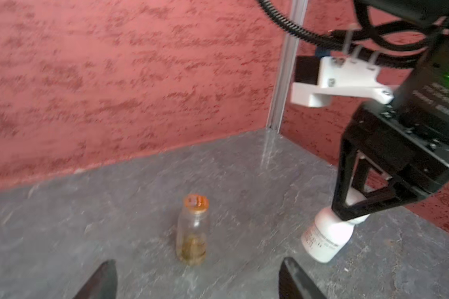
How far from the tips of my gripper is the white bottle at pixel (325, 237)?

0.214 metres

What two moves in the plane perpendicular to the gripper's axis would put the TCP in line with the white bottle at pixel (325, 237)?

0.126 metres to the right, 0.122 metres down

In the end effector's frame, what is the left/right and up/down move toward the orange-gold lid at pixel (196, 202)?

0.002 metres to the right, 0.189 metres down

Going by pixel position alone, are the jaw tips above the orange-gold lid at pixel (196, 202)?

no

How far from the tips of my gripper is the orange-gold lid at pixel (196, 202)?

0.305 metres

